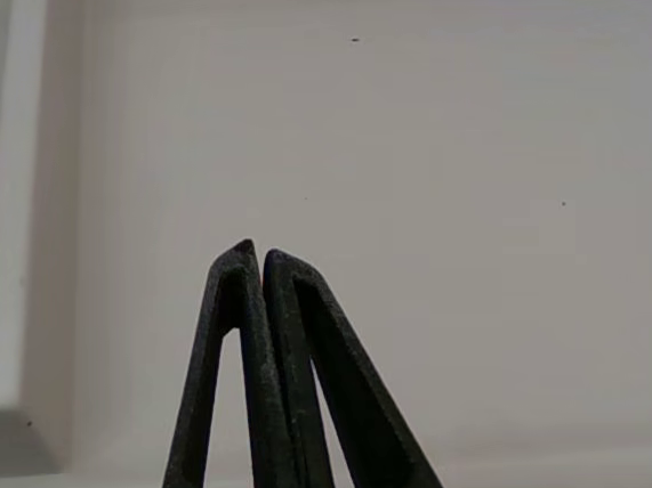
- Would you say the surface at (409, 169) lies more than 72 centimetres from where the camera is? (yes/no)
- No.
